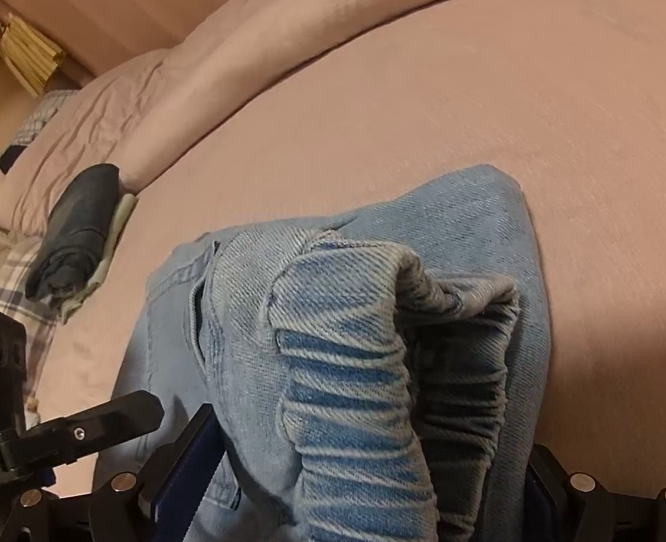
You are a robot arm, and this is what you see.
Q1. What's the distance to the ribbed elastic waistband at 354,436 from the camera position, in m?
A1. 0.066 m

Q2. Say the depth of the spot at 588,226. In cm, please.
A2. 11.1 cm

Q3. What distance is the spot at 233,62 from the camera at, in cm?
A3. 37.8 cm

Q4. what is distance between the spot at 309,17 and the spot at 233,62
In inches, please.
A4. 4.3 in

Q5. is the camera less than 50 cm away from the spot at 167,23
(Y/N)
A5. N

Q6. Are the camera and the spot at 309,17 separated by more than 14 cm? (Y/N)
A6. Y

